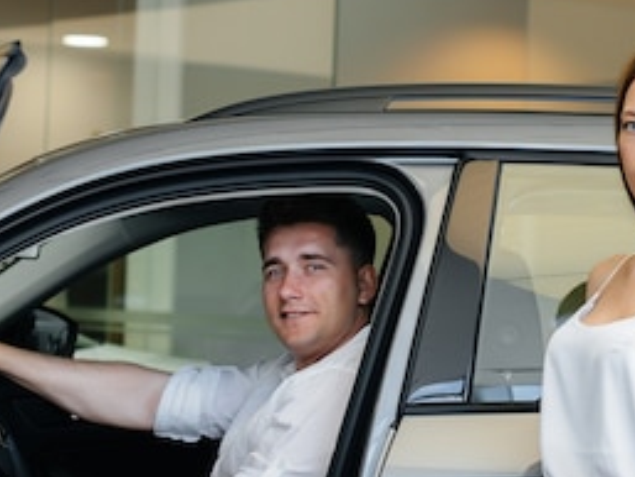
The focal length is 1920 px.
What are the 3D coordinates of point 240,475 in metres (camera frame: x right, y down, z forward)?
(-0.11, 0.34, 2.73)

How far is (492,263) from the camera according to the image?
254cm

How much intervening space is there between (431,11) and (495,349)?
23.1 ft

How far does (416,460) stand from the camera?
2430 millimetres

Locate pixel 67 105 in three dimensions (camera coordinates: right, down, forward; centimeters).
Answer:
(-149, -80, 1159)

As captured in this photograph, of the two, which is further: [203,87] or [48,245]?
[203,87]

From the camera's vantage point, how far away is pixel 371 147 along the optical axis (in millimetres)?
2604

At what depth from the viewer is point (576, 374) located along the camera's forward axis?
2347 millimetres

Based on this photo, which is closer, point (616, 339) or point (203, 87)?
point (616, 339)

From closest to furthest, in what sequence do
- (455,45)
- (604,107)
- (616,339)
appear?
1. (616,339)
2. (604,107)
3. (455,45)

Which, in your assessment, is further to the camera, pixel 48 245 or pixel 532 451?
pixel 48 245

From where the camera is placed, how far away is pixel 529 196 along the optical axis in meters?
2.60

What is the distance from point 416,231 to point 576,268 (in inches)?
9.3

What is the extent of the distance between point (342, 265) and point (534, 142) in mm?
423

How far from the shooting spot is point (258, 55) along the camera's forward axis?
10411 mm

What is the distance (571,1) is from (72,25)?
4176 mm

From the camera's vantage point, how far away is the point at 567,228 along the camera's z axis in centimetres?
263

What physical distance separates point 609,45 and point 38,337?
211 inches

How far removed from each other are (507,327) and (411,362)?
143mm

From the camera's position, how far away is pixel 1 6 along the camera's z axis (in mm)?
12558

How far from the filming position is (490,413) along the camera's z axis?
8.17ft

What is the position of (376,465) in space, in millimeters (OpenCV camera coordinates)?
(76, 290, 2444)

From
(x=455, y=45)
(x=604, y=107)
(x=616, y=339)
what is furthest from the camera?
(x=455, y=45)
